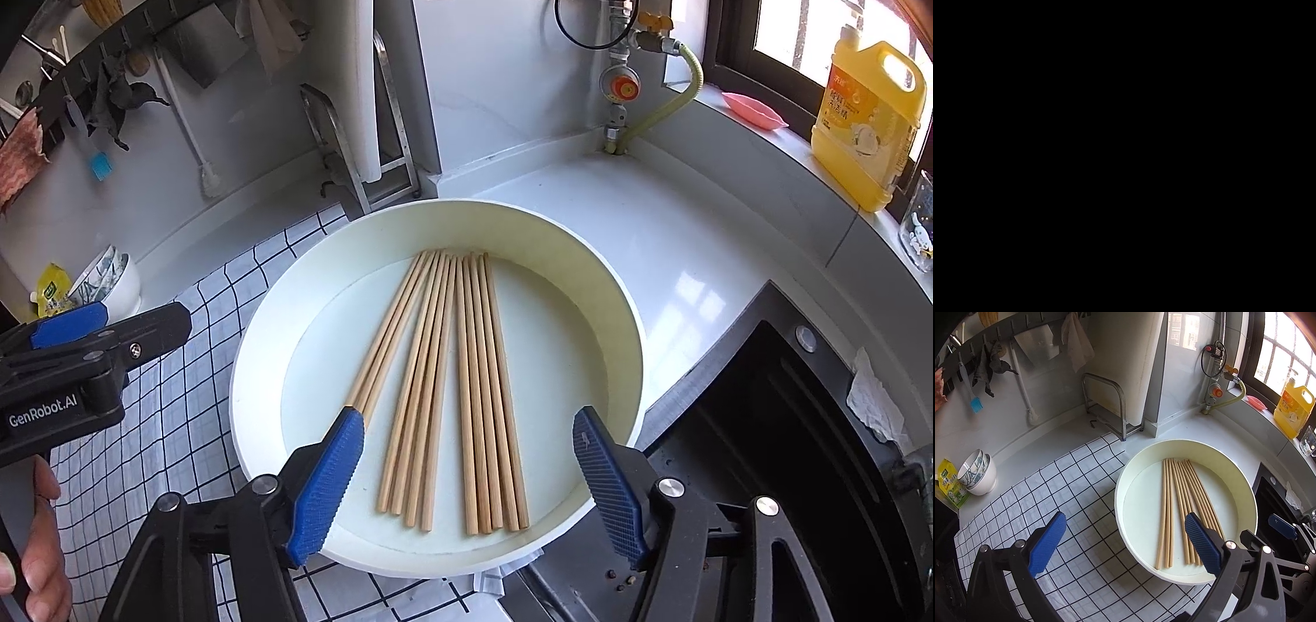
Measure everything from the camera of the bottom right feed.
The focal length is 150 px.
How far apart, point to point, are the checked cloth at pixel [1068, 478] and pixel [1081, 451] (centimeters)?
Best guess: 7.5 cm.
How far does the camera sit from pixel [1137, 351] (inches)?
Approximately 9.3 in.
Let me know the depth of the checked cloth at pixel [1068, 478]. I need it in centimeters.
Looks like 34.5 cm.
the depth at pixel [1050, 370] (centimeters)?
Maybe 33.4 cm.
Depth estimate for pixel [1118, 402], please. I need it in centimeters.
Looks like 34.2 cm.
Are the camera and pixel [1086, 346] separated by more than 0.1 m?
yes
